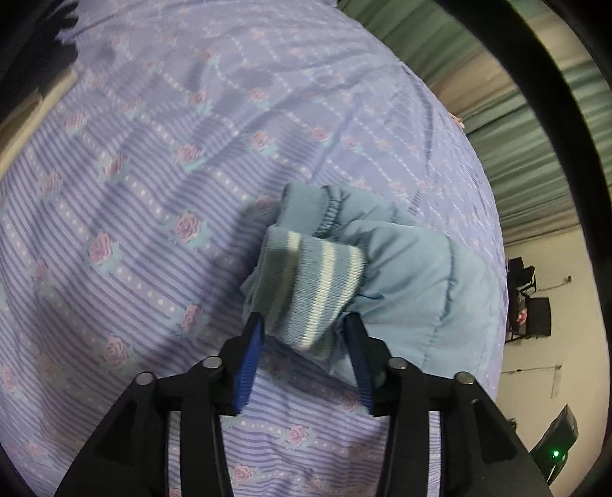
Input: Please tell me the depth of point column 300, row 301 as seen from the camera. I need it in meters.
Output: Maybe 0.110 m.
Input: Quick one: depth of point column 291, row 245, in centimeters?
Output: About 11.5 cm.
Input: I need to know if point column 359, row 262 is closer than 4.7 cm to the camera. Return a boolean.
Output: False
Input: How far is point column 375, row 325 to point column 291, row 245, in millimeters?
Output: Roughly 62 mm.
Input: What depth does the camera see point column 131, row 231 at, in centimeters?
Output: I'd say 12.2 cm.
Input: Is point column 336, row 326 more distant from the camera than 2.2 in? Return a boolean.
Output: True
